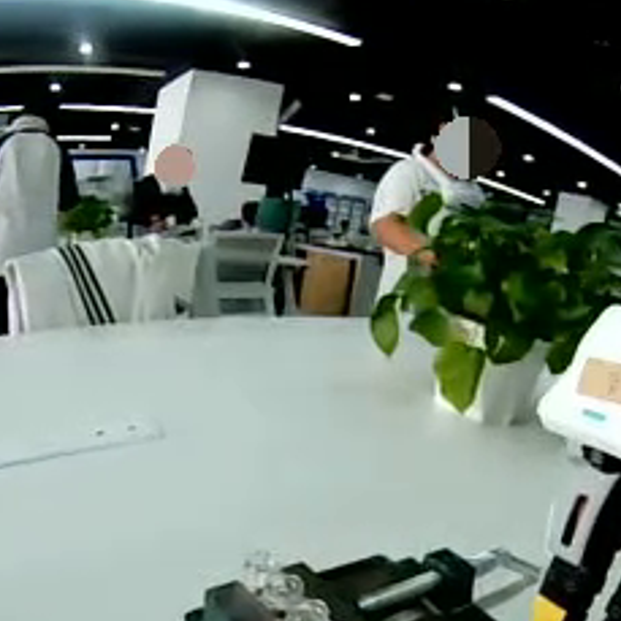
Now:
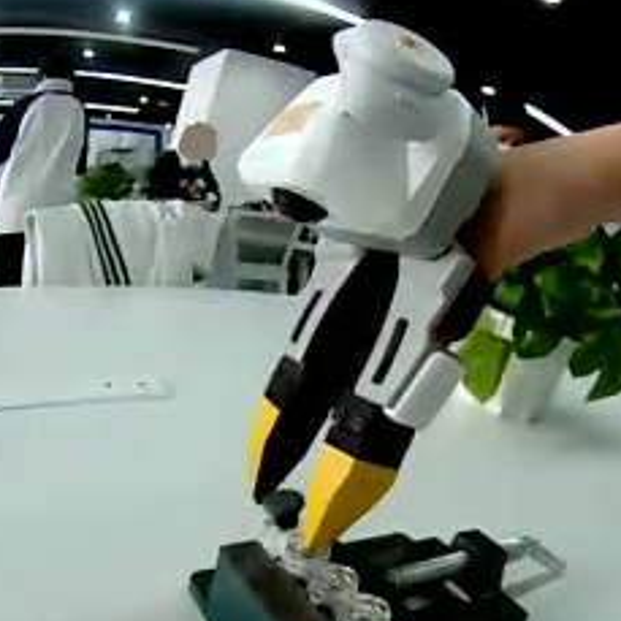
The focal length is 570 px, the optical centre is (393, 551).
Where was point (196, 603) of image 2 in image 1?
out of view
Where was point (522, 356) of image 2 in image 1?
[496, 362]
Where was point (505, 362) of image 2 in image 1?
[480, 369]
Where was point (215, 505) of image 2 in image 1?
[204, 543]
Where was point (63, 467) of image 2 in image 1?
[63, 519]
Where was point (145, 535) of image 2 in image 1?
[142, 579]
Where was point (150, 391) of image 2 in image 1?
[140, 434]
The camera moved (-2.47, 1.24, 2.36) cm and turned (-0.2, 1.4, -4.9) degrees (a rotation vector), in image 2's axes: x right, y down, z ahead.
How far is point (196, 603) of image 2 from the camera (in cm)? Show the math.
Match in image 1: out of view, so can't triangulate
Estimated depth ≈ 28.5 cm
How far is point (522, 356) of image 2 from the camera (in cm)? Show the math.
Match in image 1: (496, 362)
Lens distortion: too large to triangulate
Estimated depth ≈ 65.7 cm
